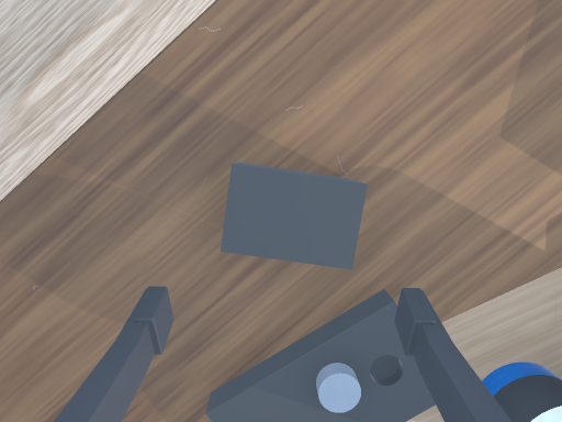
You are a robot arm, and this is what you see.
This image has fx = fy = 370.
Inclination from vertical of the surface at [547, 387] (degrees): 0°
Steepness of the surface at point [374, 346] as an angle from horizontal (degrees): 0°
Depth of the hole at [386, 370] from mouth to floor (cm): 0.8 cm
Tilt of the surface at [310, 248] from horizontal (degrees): 0°
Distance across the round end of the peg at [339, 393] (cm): 2.5 cm
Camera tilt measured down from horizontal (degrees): 82°
